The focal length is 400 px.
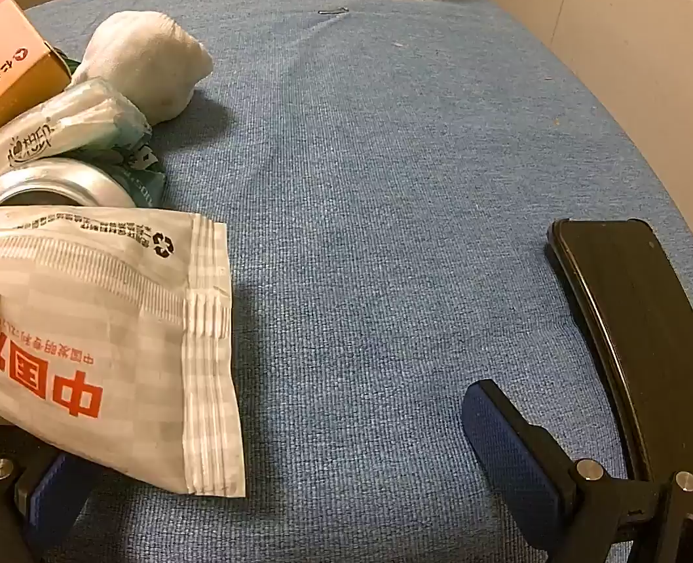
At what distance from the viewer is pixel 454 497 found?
0.10 metres

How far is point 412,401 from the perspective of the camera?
0.11 meters

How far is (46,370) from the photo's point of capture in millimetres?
62

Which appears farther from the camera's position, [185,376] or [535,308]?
[535,308]

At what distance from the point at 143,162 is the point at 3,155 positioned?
6.2cm

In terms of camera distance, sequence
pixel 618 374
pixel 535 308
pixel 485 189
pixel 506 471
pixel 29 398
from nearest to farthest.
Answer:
pixel 29 398, pixel 506 471, pixel 618 374, pixel 535 308, pixel 485 189

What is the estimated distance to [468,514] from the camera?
3.80 inches

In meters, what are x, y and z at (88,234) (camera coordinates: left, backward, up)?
(0.057, -0.076, 0.010)

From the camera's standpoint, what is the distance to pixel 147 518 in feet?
0.28

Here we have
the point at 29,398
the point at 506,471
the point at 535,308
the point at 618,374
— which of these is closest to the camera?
the point at 29,398

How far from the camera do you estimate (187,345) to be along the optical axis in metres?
0.08

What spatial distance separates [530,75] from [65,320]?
1.015 ft

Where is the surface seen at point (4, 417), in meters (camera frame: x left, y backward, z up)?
(0.071, -0.059, -0.030)

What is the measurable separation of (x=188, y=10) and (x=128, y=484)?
349mm

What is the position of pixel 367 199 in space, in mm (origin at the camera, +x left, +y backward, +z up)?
(-9, -157, 32)

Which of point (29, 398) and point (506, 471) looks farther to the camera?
point (506, 471)

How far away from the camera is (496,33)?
289mm

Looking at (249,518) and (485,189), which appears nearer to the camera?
(249,518)

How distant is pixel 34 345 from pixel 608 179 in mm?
257

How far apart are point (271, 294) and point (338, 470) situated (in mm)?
60

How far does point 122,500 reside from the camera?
0.286 feet

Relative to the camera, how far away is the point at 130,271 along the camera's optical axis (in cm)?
7.9

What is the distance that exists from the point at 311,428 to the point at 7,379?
0.259ft
